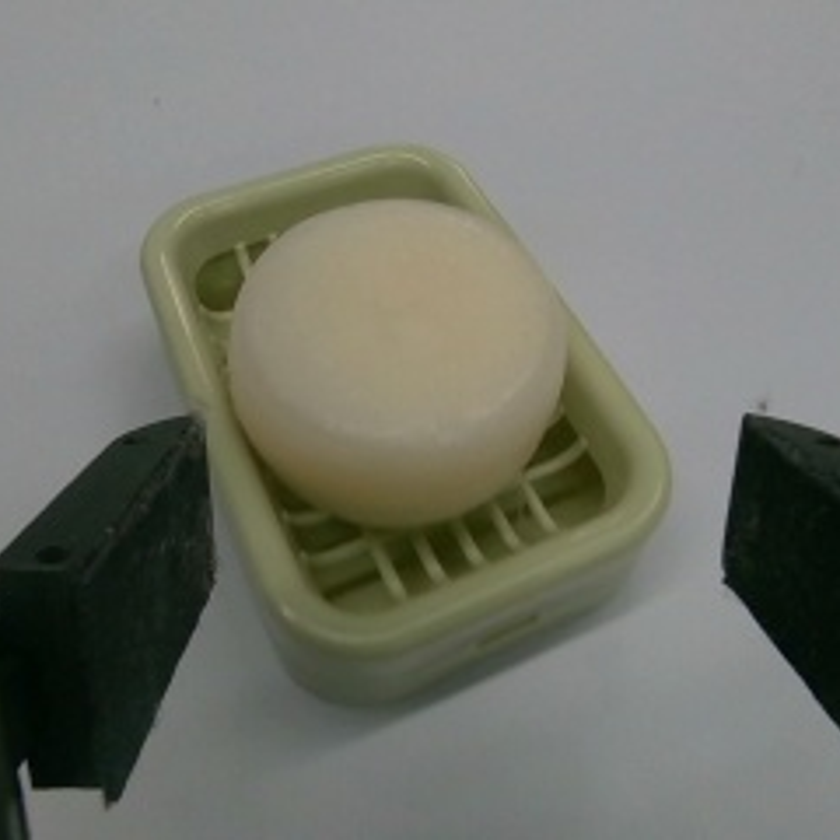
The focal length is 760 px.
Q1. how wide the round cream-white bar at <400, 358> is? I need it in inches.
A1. 2.6 inches.

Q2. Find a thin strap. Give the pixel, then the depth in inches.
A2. Can't see any thin strap.

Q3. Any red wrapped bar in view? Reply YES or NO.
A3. NO.

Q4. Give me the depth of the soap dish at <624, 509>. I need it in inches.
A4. 5.7 inches.

